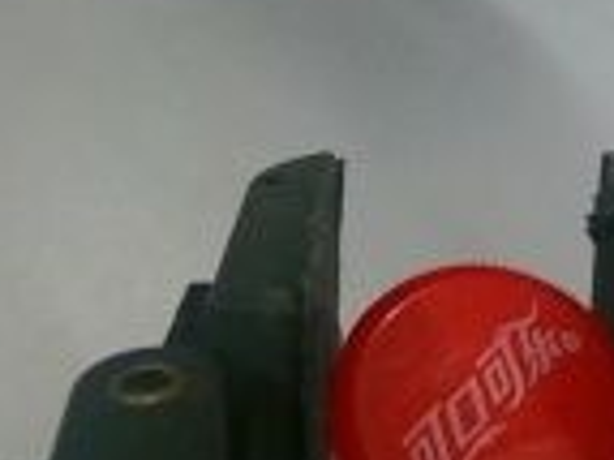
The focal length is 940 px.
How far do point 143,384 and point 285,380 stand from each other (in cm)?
1.1

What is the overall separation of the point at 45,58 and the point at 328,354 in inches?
6.79

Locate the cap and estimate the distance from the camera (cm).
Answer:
(487, 453), 7.7 cm

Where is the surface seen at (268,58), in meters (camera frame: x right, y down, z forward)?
(-0.009, -0.042, 0.225)

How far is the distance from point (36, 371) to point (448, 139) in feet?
0.33

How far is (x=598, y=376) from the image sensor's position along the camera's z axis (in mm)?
81

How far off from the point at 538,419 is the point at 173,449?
0.103ft

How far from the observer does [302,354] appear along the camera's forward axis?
75 mm

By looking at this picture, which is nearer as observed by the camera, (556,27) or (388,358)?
(388,358)

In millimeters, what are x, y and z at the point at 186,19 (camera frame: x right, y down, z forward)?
(-29, -53, 233)

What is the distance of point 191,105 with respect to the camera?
8.78 inches

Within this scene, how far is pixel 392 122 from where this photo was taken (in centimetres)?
21.4

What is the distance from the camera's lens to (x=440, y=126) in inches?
8.36

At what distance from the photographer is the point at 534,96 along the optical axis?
0.697 feet

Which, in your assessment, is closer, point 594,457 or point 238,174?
point 594,457

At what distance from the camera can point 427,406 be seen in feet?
0.26

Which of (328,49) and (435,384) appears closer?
(435,384)

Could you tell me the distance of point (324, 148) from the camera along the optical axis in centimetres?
21.4
